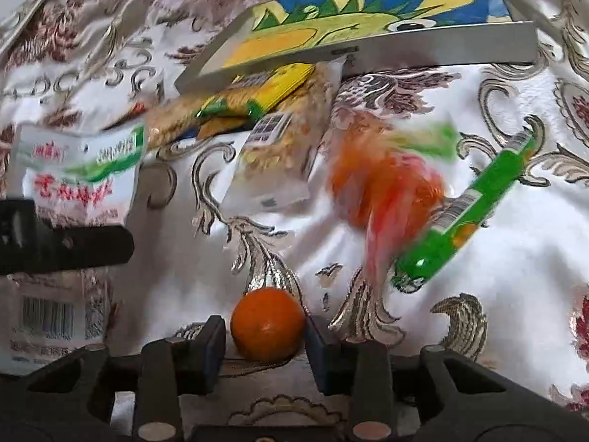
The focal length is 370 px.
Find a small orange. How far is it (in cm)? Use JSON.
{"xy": [268, 324], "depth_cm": 12.8}
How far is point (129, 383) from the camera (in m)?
0.085
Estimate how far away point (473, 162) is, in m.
0.187
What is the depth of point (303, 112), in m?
0.210
